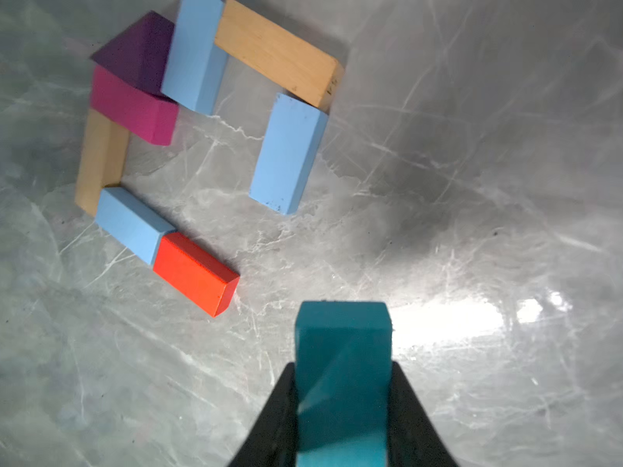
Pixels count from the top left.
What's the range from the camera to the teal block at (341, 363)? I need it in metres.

The teal block at (341, 363) sits about 0.079 metres away.

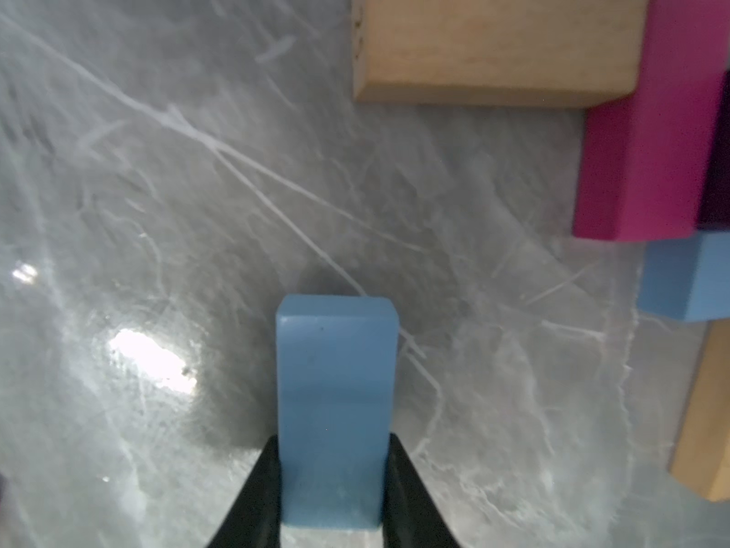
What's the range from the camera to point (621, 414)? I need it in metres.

Point (621, 414) sits about 0.135 metres away.

